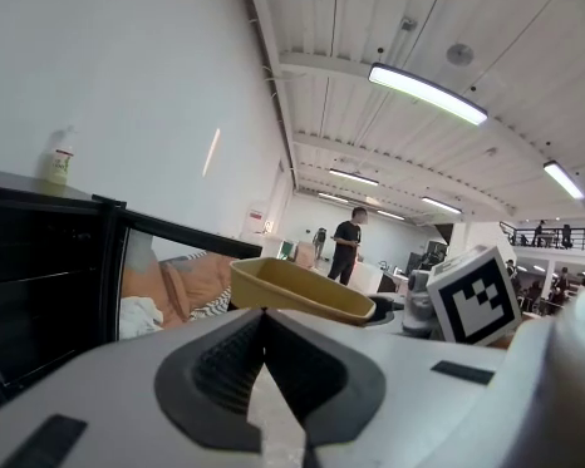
<question>If I'm looking through this camera, how far away is the spot at (98,211)?</question>
<answer>312 millimetres</answer>
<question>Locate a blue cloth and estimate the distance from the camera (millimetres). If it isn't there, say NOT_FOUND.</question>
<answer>NOT_FOUND</answer>
<question>Point to any container, then give the depth in millimetres. If it isn't there, say NOT_FOUND.</question>
<answer>(300,289), 289 millimetres</answer>
<question>As seen in the photo, which lies farther from the camera: the spot at (403,230) or the spot at (360,339)?</question>
<answer>The spot at (403,230)</answer>
